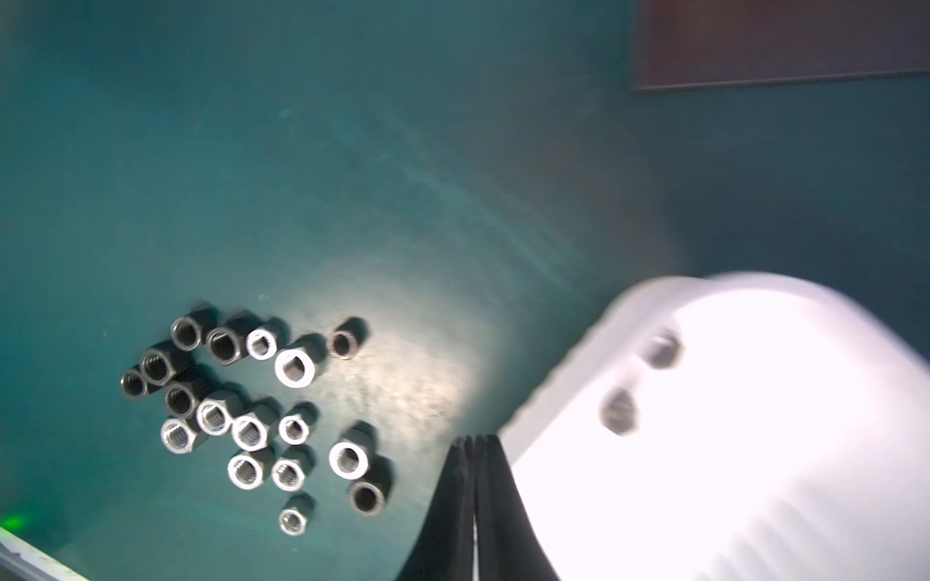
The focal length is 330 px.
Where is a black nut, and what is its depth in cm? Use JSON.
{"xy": [162, 361], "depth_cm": 21.9}
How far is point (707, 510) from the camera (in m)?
0.20
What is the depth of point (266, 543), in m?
0.23
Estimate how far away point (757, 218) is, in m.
0.17
